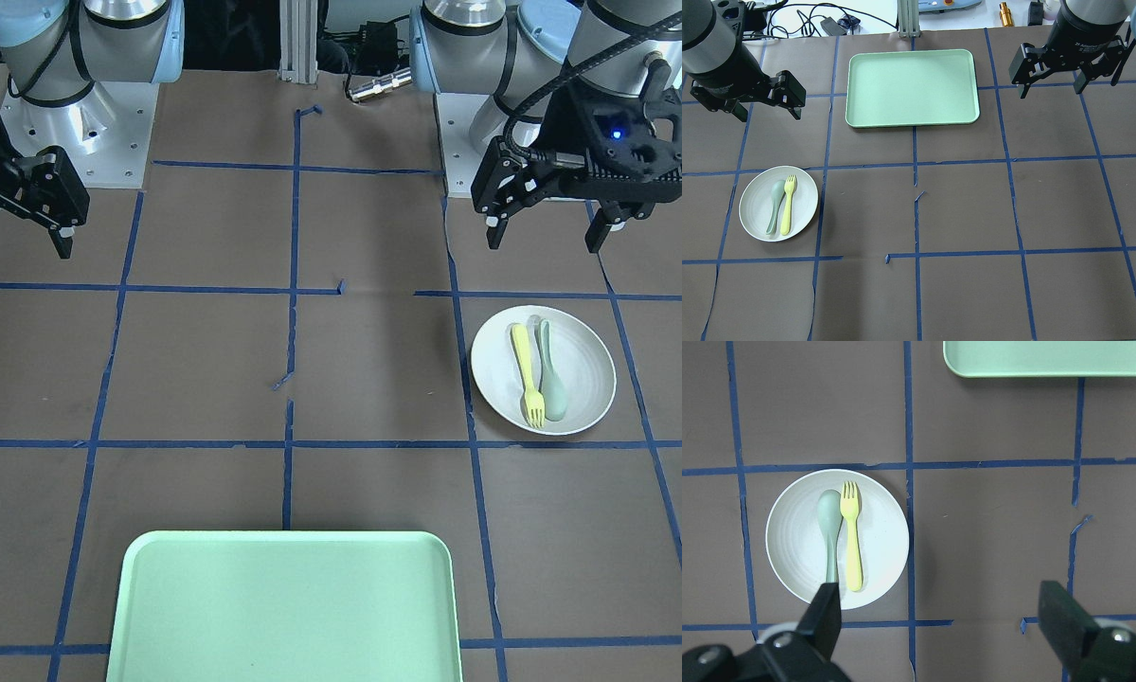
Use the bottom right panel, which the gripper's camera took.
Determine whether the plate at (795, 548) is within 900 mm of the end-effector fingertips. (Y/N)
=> Y
